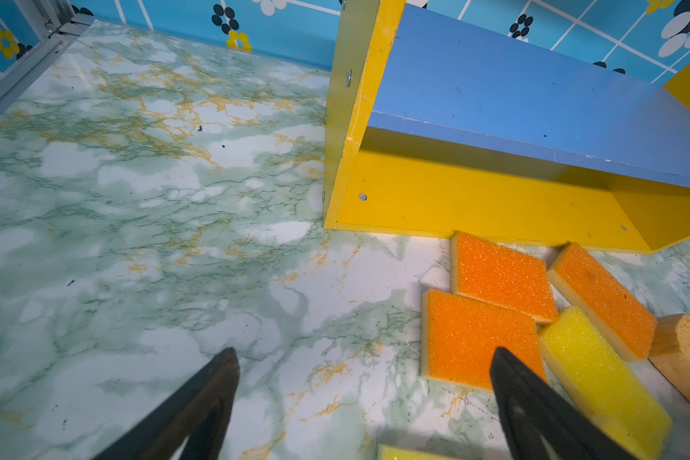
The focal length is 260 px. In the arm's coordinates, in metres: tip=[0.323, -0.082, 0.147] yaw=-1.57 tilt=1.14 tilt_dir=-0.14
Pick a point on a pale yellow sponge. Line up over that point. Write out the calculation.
Pale yellow sponge: at (605, 388)
Spot straight below the gripper: (311, 394)
Offset right in the picture ≈ 0.277 m
Offset up in the picture ≈ 0.006 m
Picture right, in the arm's axes = (cos(yaw), sin(yaw)) = (cos(-1.57), sin(-1.57)) = (0.001, -1.000)
Picture up, in the arm's axes = (-sin(yaw), cos(yaw)) = (1.000, 0.001)
Move = offset right × picture right + offset up × picture up = 0.277 × (0.001, -1.000) + 0.006 × (1.000, 0.001) = (0.006, -0.277) m
Target = tip + move = (0.323, -0.082) + (0.006, -0.277) = (0.329, -0.359) m
Length of the move = √(0.006² + (-0.277)²) = 0.277 m
Lined up already (within 0.02 m)? 0.277 ≥ 0.02, so no
